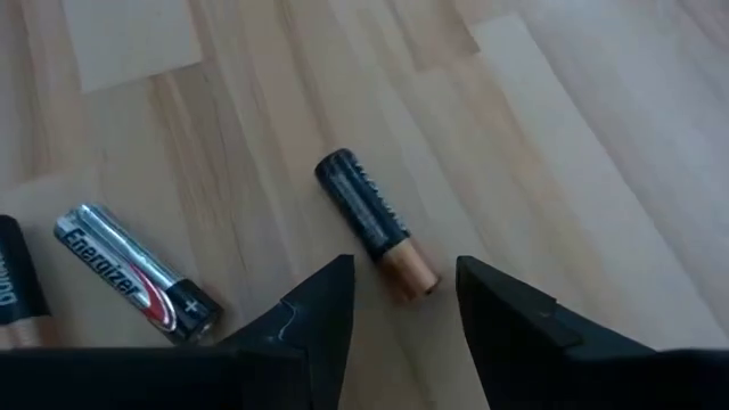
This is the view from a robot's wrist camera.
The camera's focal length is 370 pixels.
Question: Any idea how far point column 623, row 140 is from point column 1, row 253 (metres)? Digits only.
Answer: 0.194

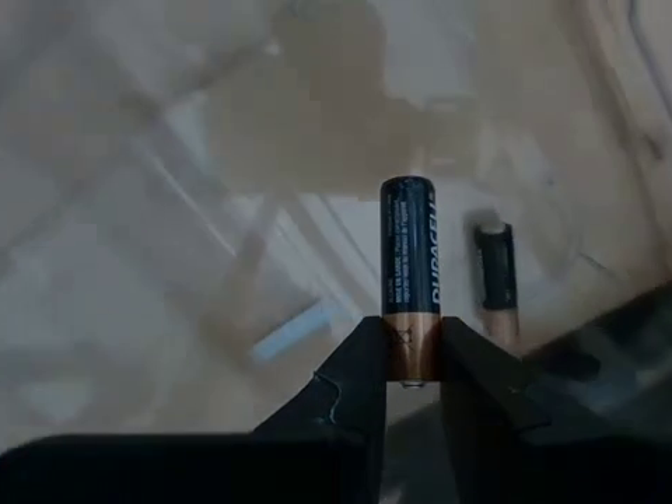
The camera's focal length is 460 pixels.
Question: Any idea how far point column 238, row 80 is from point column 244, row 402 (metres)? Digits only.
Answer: 0.140

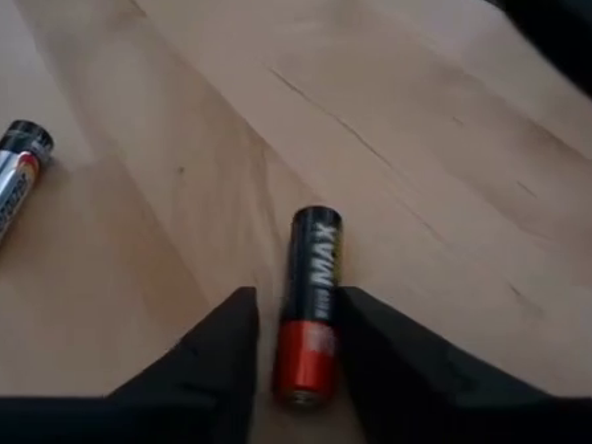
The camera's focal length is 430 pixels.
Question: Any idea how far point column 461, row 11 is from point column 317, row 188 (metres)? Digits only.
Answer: 0.123

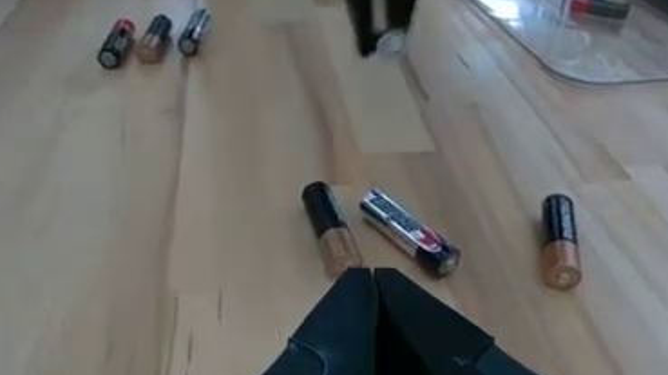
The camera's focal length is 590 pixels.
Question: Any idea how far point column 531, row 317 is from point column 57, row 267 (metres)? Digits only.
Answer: 0.191

